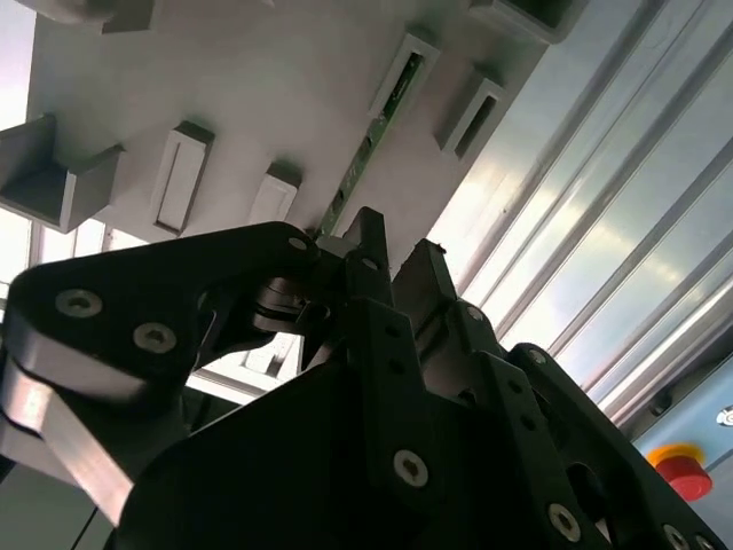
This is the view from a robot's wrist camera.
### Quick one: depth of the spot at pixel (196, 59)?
Its depth is about 8.0 in.

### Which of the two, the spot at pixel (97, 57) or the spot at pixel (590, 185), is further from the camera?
My answer is the spot at pixel (590, 185).

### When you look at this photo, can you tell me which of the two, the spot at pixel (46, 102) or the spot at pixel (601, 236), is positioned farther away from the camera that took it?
The spot at pixel (601, 236) is further.

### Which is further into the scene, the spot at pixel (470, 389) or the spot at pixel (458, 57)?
The spot at pixel (458, 57).

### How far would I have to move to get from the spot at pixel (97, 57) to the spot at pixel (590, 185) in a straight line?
Looks like 9.7 in.

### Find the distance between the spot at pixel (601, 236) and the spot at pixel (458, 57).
The distance is about 5.0 in.

